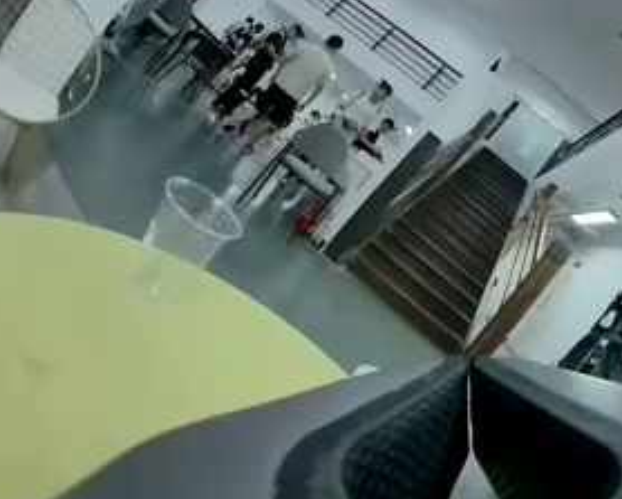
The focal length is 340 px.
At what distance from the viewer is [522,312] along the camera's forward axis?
2.169m

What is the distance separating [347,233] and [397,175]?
0.582 m

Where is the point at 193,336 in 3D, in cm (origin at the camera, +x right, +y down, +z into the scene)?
(-13.7, 9.9, 41.8)

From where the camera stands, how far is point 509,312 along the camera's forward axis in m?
2.201

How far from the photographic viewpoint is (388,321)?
240.0cm

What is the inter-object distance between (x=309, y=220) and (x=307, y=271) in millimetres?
549

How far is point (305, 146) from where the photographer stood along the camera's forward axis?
2.175 metres

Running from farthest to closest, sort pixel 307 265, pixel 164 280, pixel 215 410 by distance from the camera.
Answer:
pixel 307 265, pixel 164 280, pixel 215 410

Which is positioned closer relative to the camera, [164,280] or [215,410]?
[215,410]

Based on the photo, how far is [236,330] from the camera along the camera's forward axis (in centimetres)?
48.0

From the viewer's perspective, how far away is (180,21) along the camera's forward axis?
9.598ft

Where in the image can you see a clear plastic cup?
[191,227]

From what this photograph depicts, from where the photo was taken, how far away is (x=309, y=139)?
2.158 metres

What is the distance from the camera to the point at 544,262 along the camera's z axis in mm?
2102

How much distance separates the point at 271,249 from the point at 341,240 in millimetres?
638

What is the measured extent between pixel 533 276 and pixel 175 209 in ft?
8.140

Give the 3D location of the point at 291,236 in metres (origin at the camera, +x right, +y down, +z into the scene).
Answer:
(-0.137, -0.096, 2.576)
